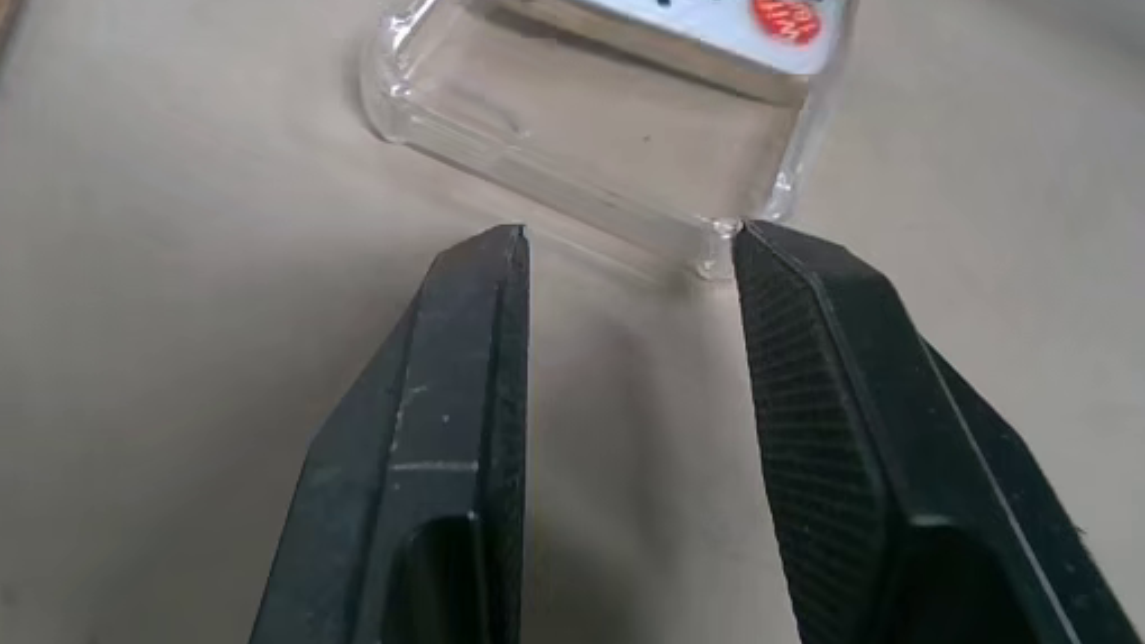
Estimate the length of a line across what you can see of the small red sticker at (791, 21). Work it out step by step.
True size ≈ 1.0 cm
Edges: (751, 1), (817, 34)
Apparent size = √((817 − 751)² + (34 − 1)²) = 74 px
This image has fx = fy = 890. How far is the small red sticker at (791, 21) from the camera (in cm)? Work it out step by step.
Distance = focal length × true size / apparent size = 890 × 1.0 / 74 = 12.0 cm
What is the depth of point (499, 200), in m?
0.12
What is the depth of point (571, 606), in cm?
8.8
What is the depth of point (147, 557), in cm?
8.6
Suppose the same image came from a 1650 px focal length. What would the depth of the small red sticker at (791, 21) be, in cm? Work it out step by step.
Distance = focal length × true size / apparent size = 1650 × 1.0 / 74 = 22.3 cm
